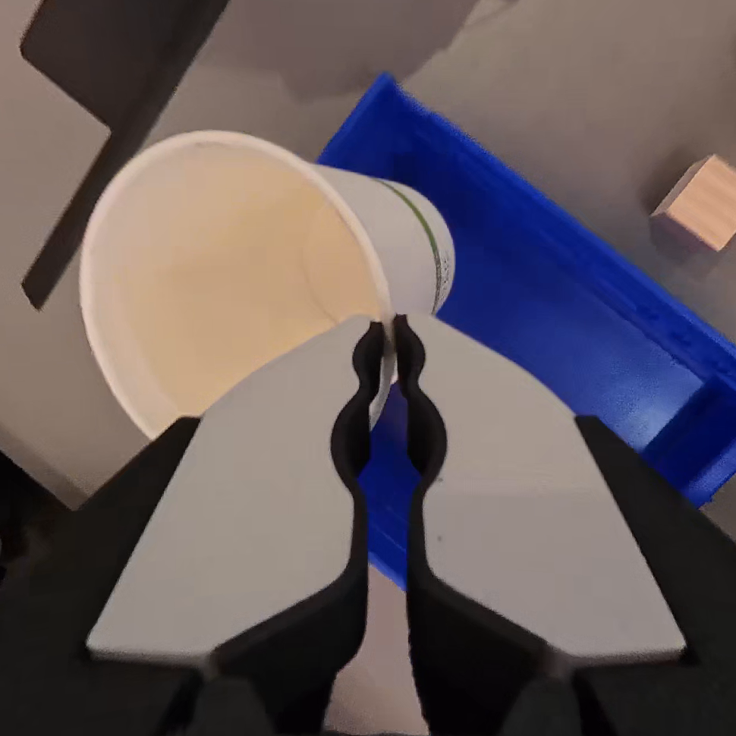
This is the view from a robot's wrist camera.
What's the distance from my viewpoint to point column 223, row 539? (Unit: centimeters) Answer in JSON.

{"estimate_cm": 7.6}

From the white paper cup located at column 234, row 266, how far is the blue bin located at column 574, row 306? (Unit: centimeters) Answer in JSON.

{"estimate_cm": 29.1}

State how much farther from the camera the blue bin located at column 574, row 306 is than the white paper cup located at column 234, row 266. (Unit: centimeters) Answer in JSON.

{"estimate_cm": 23.3}

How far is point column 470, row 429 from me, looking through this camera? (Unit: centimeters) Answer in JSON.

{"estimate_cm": 9.2}

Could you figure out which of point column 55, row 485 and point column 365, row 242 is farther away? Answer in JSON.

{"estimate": "point column 55, row 485"}

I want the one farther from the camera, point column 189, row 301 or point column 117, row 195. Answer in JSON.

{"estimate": "point column 189, row 301"}

